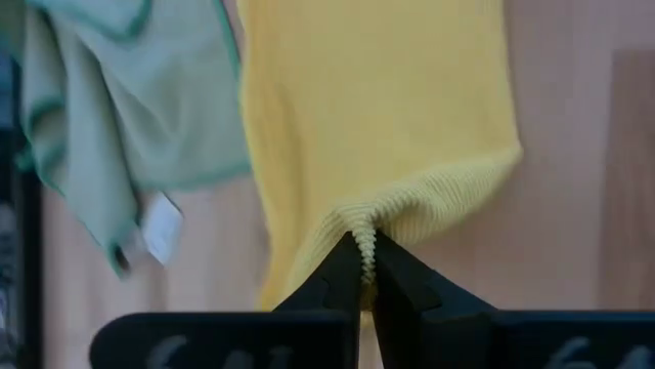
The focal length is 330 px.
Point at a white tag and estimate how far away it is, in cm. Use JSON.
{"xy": [162, 223], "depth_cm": 25.8}
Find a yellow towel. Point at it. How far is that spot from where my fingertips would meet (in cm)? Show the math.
Where the fingertips would meet: at (361, 246), depth ≈ 11.0 cm
Yellow towel: at (376, 93), depth ≈ 16.4 cm
Ahead = object depth - fingertip depth = 16.4 - 11.0 = 5.4 cm
Right of the fingertips ≈ 1.2 cm
Down from the fingertips ≈ -6.6 cm
Total distance = √(ahead² + right² + down²) = √(5.4² + 1.2² + (-6.6)²) = 8.6 cm
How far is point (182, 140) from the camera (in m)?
0.236
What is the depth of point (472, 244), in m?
0.147
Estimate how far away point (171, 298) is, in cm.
25.7
